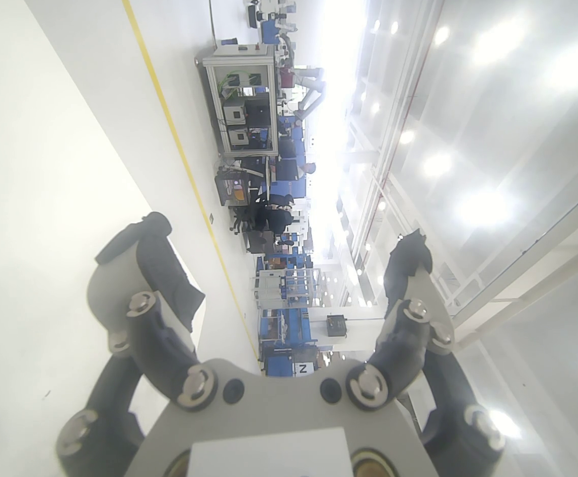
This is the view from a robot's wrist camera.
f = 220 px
range to the spot at pixel (x=228, y=60)	267 centimetres
the spot at pixel (x=242, y=350) vs the spot at pixel (x=304, y=209) nearer camera	The spot at pixel (x=242, y=350)
3D distance between the spot at pixel (x=548, y=101) and the spot at pixel (x=242, y=350)	544 centimetres
distance from camera to the spot at pixel (x=548, y=101)	249 centimetres
the spot at pixel (x=168, y=82) camera range	198 centimetres
shallower of the spot at pixel (x=284, y=187) and the spot at pixel (x=23, y=166)	The spot at pixel (x=23, y=166)
the spot at pixel (x=304, y=209) / the spot at pixel (x=284, y=187) distance	124 centimetres
